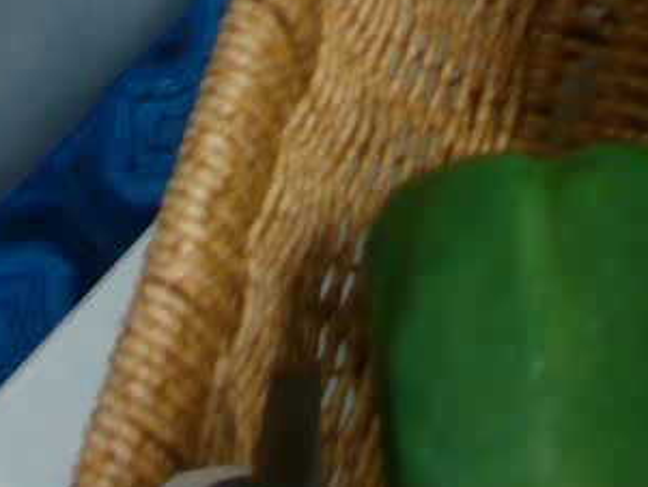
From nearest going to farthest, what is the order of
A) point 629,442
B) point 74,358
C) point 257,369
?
point 629,442
point 257,369
point 74,358

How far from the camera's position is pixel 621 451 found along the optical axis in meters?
0.173

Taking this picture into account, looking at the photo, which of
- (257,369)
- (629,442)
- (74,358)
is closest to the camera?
(629,442)

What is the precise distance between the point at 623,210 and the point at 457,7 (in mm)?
64

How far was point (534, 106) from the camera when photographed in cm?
24.0

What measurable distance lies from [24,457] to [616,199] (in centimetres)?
13.8

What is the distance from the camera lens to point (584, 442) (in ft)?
0.569

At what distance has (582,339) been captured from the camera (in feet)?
0.583

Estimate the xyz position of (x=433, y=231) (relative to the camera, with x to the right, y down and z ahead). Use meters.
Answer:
(0.016, -0.002, 0.187)

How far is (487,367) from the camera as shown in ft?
0.582

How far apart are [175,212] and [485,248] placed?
0.044 metres

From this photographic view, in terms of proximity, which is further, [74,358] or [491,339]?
[74,358]

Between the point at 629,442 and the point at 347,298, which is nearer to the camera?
the point at 629,442

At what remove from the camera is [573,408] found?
175 mm

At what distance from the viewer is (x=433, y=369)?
179 mm

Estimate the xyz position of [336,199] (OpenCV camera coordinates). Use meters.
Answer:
(0.002, -0.007, 0.221)

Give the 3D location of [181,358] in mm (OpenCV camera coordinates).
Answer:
(-20, 16, 184)

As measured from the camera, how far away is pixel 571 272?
181mm

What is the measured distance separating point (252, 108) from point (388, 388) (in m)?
0.045

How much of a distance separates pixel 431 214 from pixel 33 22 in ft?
1.119

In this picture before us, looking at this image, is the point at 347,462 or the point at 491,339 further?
the point at 347,462

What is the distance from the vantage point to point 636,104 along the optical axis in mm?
239

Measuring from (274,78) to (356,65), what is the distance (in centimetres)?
2.8
